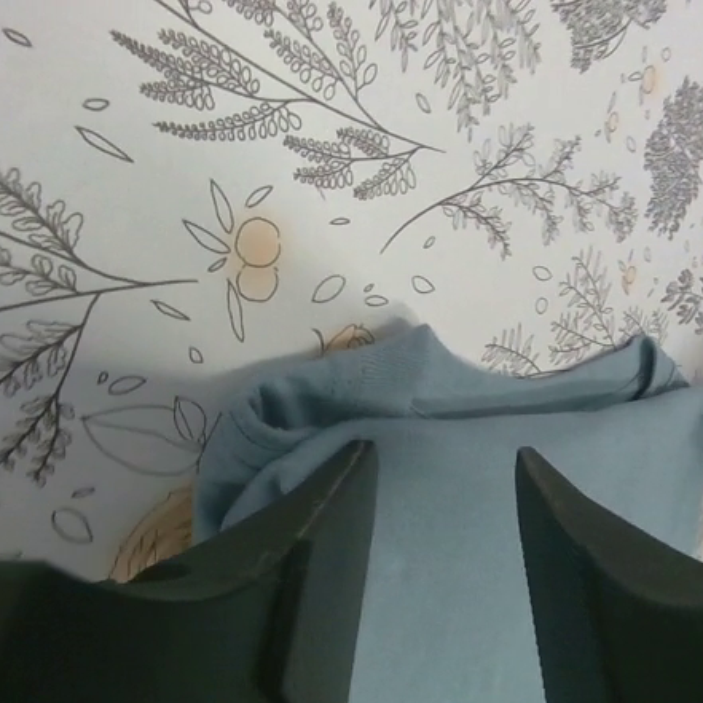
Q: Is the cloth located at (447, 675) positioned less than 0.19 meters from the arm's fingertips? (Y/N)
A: Y
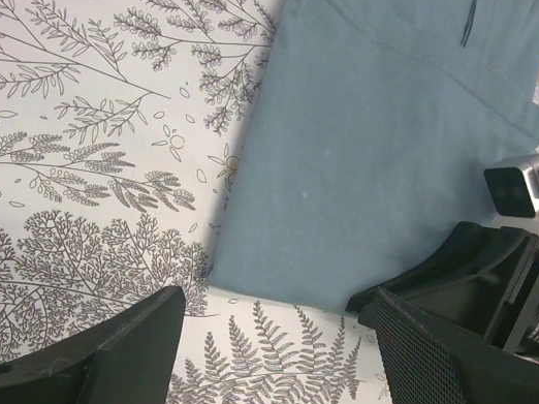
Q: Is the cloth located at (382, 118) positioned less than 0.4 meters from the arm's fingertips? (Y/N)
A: Y
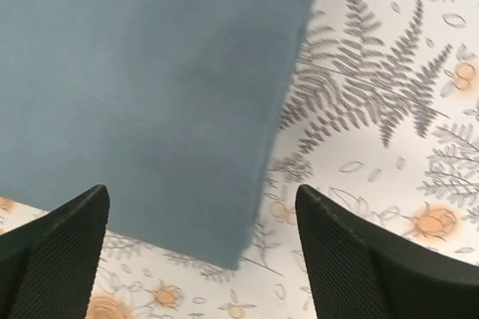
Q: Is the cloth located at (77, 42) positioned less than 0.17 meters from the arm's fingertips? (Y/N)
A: Y
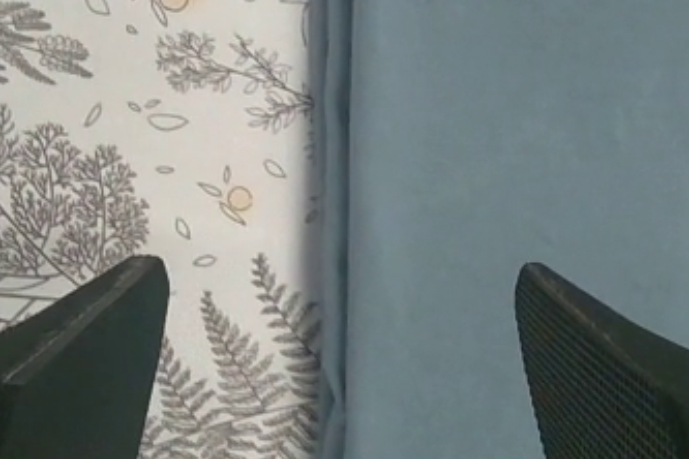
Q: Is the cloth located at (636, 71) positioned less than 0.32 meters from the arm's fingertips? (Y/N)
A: Y
